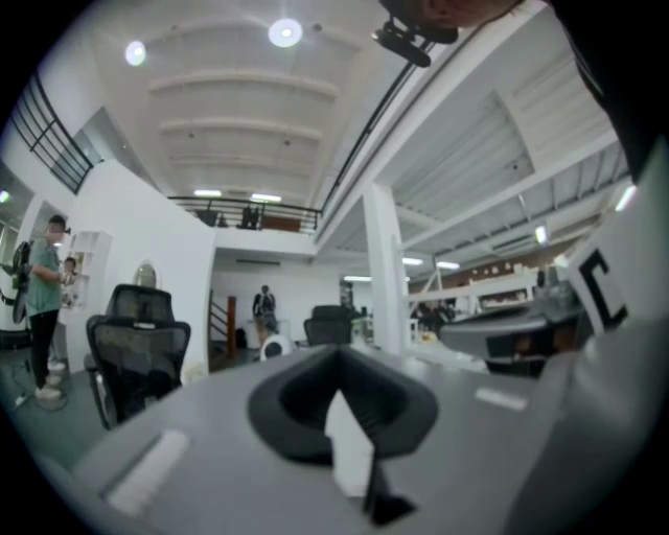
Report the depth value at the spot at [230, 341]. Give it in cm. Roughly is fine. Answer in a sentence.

From the lens, the spot at [230, 341] is about 254 cm away.

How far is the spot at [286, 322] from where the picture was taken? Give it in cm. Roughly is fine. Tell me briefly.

The spot at [286, 322] is at a depth of 383 cm.

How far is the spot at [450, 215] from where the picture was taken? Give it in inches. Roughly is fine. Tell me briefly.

The depth of the spot at [450, 215] is 99 in.

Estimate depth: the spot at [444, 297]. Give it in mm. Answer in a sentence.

Looking through the camera, the spot at [444, 297] is about 837 mm away.

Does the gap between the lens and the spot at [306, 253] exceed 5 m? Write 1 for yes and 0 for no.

0

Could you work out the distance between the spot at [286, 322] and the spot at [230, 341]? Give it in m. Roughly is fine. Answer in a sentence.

The vector from the spot at [286, 322] to the spot at [230, 341] has a length of 1.50 m.

